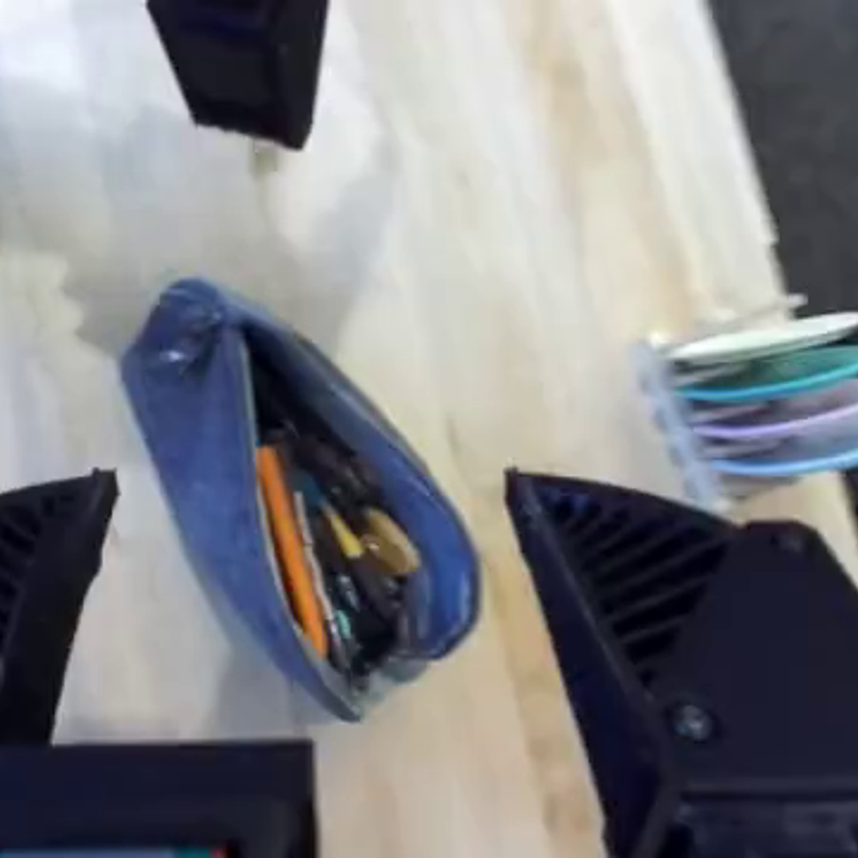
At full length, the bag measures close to 228 mm.
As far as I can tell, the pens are 457 mm from the camera.
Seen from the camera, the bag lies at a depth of 413 mm.
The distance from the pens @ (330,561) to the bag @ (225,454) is 89 mm.
